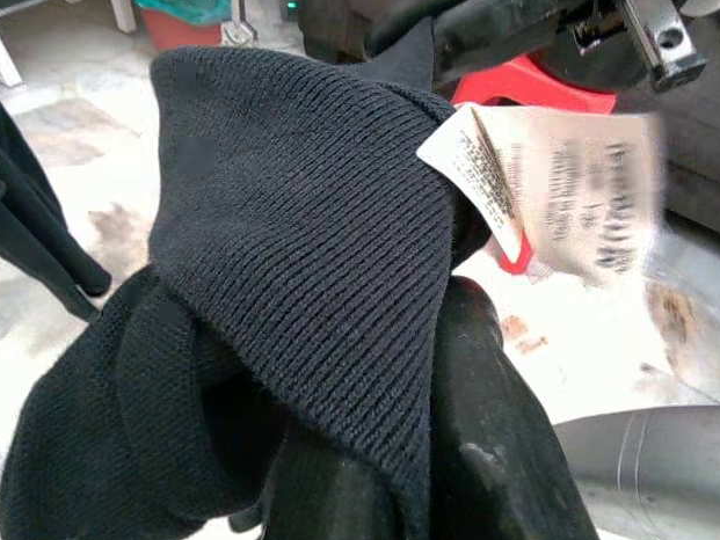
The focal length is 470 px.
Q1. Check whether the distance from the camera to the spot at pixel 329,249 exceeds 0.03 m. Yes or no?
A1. Yes.

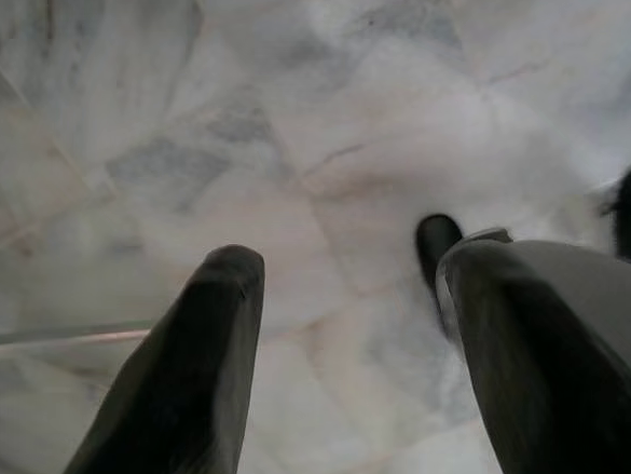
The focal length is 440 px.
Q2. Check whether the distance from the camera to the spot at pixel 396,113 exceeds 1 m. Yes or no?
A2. No.

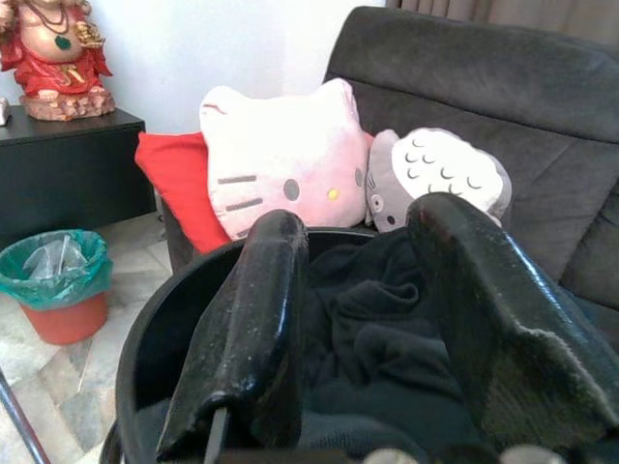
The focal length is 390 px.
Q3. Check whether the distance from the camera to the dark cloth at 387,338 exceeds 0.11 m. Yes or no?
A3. Yes.

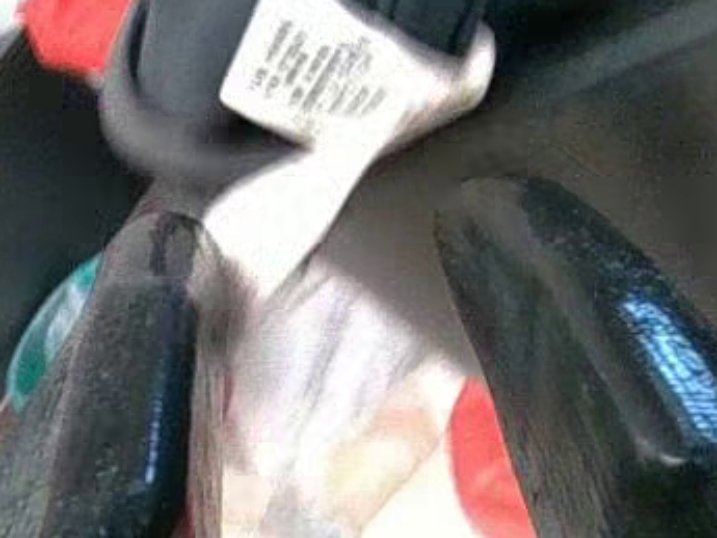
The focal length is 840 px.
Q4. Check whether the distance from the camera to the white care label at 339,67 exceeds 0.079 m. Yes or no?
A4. Yes.

